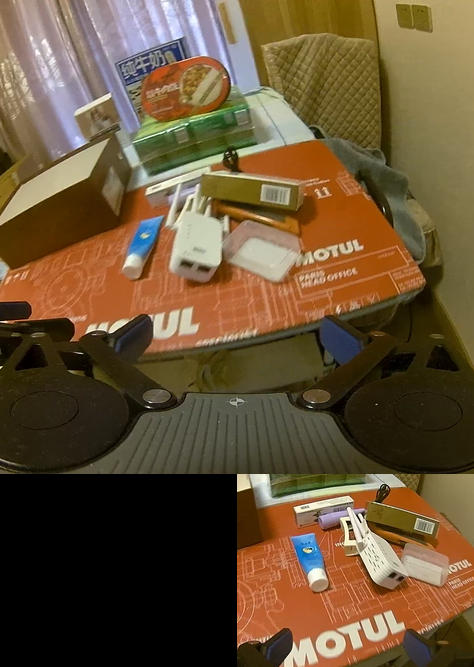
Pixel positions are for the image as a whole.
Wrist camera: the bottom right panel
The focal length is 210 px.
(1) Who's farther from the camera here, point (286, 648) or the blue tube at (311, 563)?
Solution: It's the blue tube at (311, 563).
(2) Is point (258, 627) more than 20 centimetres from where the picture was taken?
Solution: Yes.
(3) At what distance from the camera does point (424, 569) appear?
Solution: Point (424, 569) sits about 0.351 metres away.
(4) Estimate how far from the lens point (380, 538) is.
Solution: Estimated at 0.349 metres.
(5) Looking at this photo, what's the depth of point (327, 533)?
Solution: About 0.413 metres.
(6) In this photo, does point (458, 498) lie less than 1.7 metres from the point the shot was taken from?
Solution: Yes.
